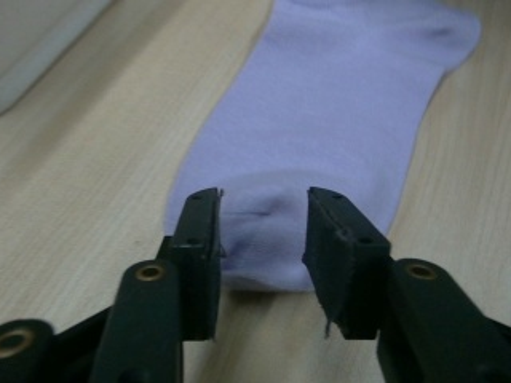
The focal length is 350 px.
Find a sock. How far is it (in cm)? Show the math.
Pixel: (312, 123)
Opposite edges: (227, 92), (404, 176)
Apparent span = √((404 - 227)² + (176 - 92)²) = 196 px
True span ≈ 8.2 cm
Distance = focal length · true span / apparent span = 350 · 8.2 / 196 = 14.6 cm
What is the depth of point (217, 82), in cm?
15.5
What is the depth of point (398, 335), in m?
0.062
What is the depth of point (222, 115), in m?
0.148
